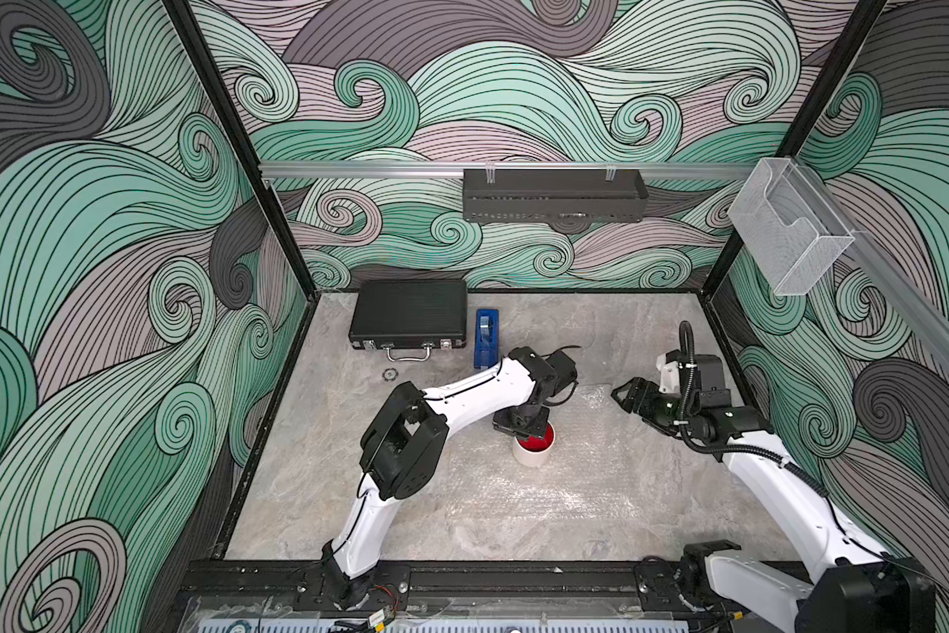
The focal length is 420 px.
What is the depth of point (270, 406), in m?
1.053
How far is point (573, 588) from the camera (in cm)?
75.8
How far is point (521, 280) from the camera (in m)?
1.257
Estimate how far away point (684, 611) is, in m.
0.721
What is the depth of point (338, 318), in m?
1.177
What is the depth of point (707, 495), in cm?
85.2
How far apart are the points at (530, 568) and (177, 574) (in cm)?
63.5
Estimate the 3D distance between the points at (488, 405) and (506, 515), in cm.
35.6
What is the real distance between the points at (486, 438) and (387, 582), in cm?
32.9
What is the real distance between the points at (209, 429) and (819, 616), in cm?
99.1
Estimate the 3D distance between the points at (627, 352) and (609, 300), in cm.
19.2
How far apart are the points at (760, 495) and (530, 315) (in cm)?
74.4
